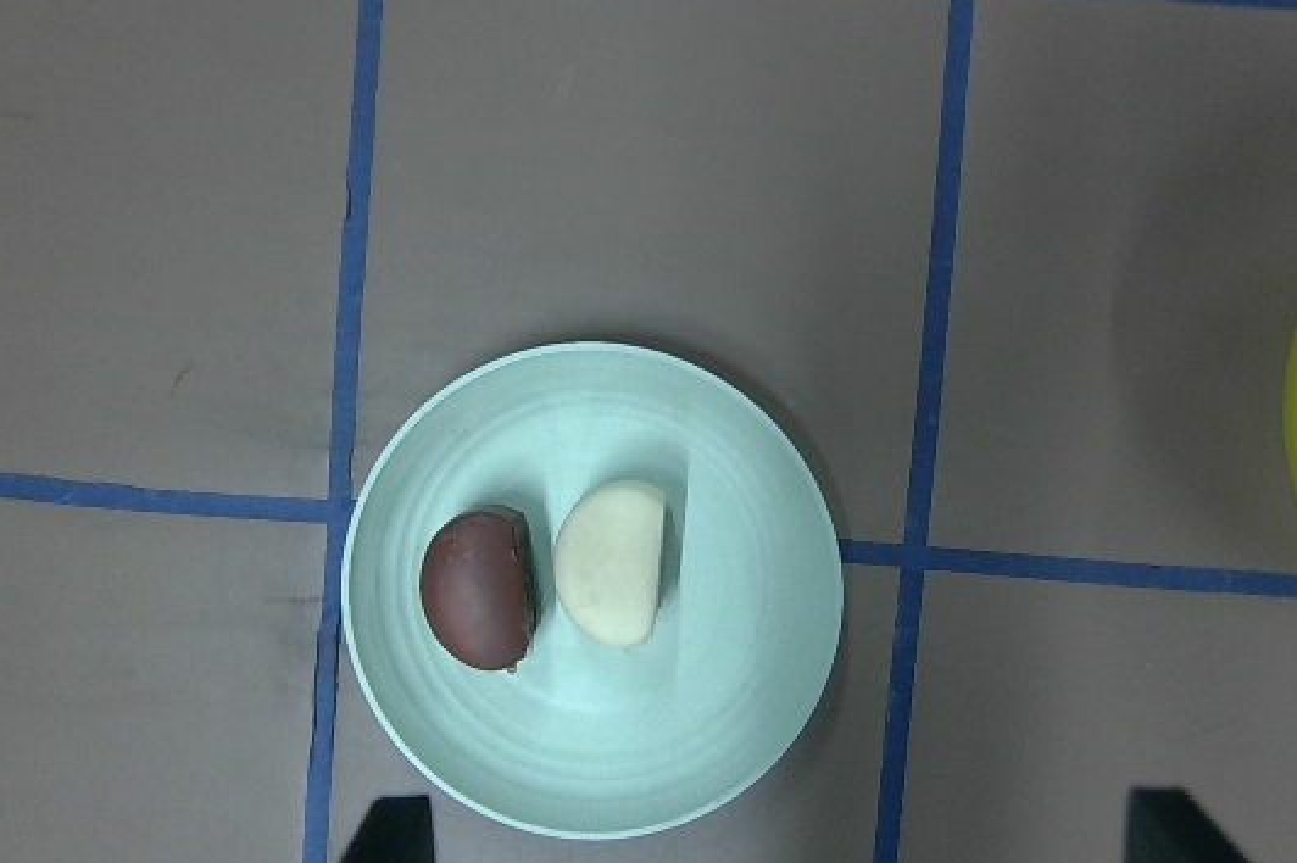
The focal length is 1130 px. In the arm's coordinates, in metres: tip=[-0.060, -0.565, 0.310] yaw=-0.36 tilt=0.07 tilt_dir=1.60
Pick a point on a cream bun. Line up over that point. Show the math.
Cream bun: pixel (615, 564)
Where the gripper would land: (736, 524)
Offset right in the picture ≈ -0.046 m
Offset up in the picture ≈ -0.010 m
Picture right, in the arm's axes = (cos(yaw), sin(yaw)) = (cos(-0.36), sin(-0.36)) = (0.936, -0.352)
Picture up, in the arm's axes = (-sin(yaw), cos(yaw)) = (0.352, 0.936)
Move = offset right · picture right + offset up · picture up = -0.046 · (0.936, -0.352) + (-0.010) · (0.352, 0.936) = (-0.047, 0.007) m
New position = tip + move = (-0.060, -0.565) + (-0.047, 0.007) = (-0.107, -0.558) m
Length of the move = √((-0.047)² + 0.007²) = 0.048 m
Lined up to begin with (within 0.02 m)? 0.048 ≥ 0.02, so no
